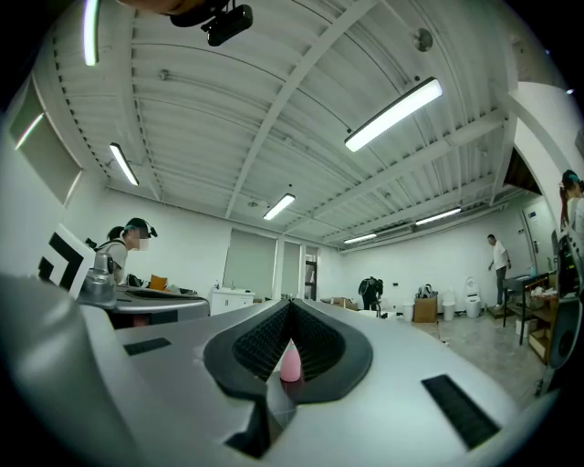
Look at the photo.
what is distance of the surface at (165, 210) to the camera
10 feet.
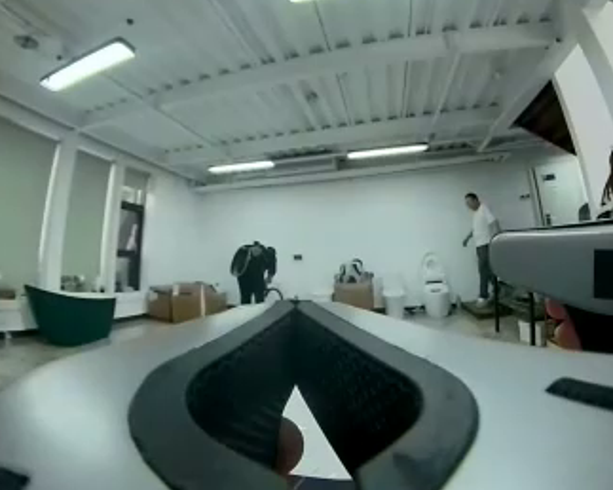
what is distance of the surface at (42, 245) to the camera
10 feet.
